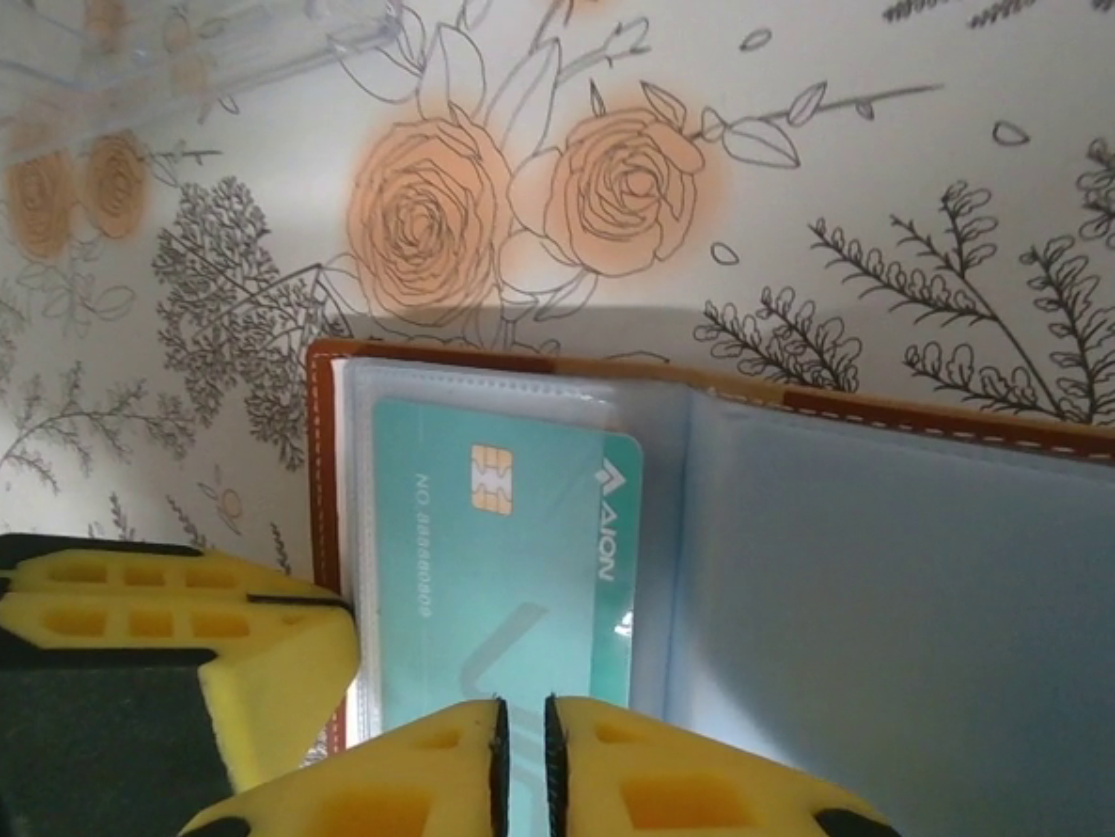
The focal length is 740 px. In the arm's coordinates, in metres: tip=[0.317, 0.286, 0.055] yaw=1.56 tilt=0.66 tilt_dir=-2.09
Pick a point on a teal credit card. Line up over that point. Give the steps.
Teal credit card: at (506, 516)
Going straight down, the gripper lands at: (614, 662)
Error right in the image ≈ -0.019 m
Error up in the image ≈ 0.021 m
Image right, in the arm's axes = (cos(yaw), sin(yaw)) = (cos(1.56), sin(1.56)) = (0.011, 1.000)
Image up, in the arm's axes = (-sin(yaw), cos(yaw)) = (-1.000, 0.011)
Move = error right * image right + error up * image up = -0.019 * (0.011, 1.000) + 0.021 * (-1.000, 0.011) = (-0.021, -0.019) m
Goal = tip + move = (0.317, 0.286) + (-0.021, -0.019) = (0.296, 0.267) m
Distance to move = sqrt((-0.021)^2 + (-0.019)^2) = 0.028 m
Lined up to begin with (within 0.02 m)? 0.028 >= 0.02, so no
